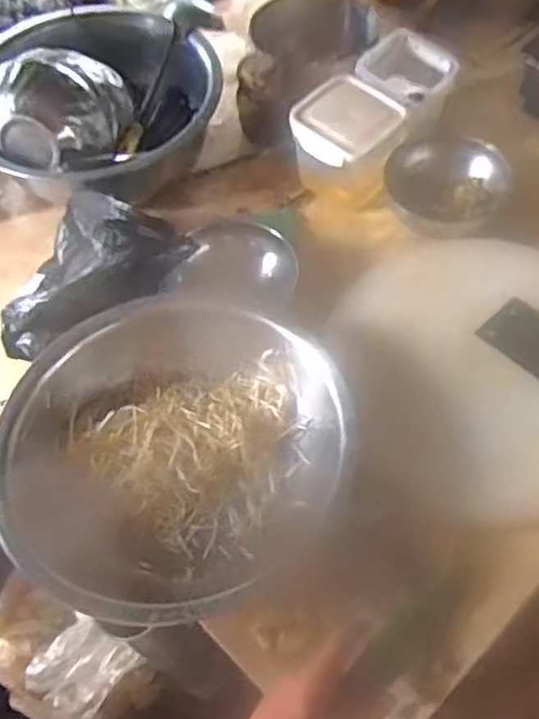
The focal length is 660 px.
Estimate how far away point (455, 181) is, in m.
0.907
